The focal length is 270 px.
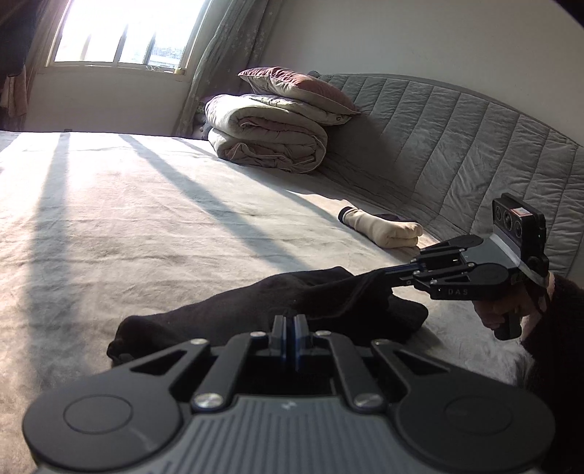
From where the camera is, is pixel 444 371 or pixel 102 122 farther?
pixel 102 122

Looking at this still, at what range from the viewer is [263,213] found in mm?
615

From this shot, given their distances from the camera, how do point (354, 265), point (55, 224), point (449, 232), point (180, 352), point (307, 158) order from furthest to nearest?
1. point (307, 158)
2. point (449, 232)
3. point (354, 265)
4. point (55, 224)
5. point (180, 352)

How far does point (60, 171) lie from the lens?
1.659 ft

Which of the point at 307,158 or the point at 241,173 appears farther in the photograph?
the point at 307,158

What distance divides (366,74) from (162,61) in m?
1.920

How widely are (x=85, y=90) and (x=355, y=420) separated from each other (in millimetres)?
2690

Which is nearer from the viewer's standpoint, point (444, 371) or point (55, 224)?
point (444, 371)

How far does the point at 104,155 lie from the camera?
0.714 meters

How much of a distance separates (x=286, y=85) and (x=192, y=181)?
72.7cm

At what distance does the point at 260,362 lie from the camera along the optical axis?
96 millimetres

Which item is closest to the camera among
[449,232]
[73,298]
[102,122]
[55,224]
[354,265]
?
[73,298]

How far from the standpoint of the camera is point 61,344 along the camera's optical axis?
6.62 inches

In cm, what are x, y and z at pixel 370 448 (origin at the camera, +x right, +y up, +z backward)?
(1.7, -3.9, -4.3)

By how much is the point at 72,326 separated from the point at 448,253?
409mm

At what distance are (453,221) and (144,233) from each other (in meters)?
0.937

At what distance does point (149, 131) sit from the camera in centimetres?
205.5

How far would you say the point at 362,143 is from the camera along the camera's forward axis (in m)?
1.192

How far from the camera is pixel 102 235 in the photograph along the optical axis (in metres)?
0.335

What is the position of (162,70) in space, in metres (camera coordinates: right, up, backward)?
(-1.147, 1.702, -1.867)

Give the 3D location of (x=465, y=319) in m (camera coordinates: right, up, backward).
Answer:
(0.347, -0.122, -0.441)

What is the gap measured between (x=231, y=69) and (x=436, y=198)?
2.161 m

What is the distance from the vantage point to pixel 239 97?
119.1 centimetres
